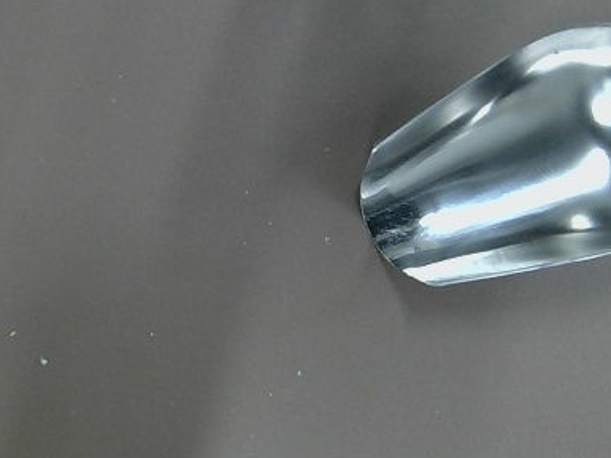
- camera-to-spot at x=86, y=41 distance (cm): 34.5
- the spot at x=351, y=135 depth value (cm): 35.0
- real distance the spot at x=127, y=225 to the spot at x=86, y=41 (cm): 9.2
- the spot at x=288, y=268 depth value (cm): 34.4
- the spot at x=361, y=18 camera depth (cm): 35.4
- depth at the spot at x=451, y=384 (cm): 34.5
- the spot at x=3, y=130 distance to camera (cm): 34.0
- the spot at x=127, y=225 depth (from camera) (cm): 34.1
